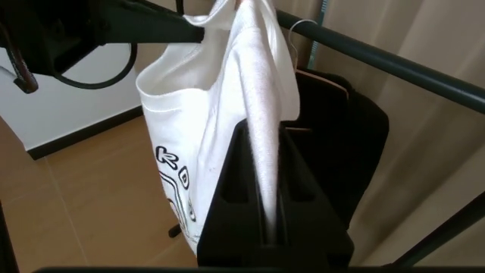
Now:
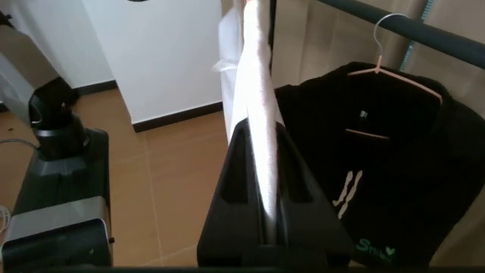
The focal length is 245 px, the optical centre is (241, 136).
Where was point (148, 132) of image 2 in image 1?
[51, 155]
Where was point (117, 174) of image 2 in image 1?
[18, 215]
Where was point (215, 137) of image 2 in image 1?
[140, 146]
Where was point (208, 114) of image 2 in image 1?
[123, 122]
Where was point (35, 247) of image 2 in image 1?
out of view
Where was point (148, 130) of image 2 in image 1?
[50, 153]
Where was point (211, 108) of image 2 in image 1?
[125, 116]
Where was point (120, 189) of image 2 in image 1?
[27, 233]
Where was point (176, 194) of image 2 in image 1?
[104, 219]
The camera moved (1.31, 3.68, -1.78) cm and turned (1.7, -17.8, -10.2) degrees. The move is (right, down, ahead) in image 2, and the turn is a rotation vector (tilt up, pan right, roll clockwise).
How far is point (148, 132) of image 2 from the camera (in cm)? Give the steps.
Match in image 1: (51, 155)
Lens distortion: small
Without the rotation = (51, 155) rotated by (-1.7, 17.8, 10.2) degrees = (151, 136)
Disparity in y = 136 - 132 = 4 px, too small to triangulate
Depth ≈ 195.1 cm
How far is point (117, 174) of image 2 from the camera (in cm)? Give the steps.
Match in image 1: (18, 215)
Lens distortion: too large to triangulate
Depth ≈ 163.6 cm
